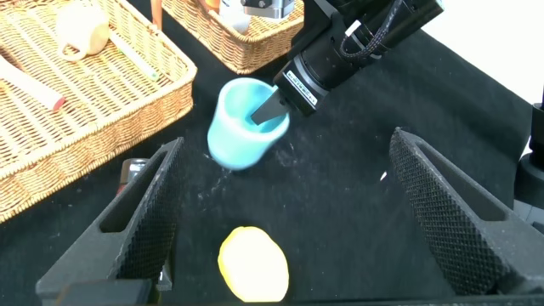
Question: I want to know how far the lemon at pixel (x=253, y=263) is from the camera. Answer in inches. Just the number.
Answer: 10.1

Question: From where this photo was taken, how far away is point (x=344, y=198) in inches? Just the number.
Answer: 15.0

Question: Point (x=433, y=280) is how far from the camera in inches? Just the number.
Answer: 13.7

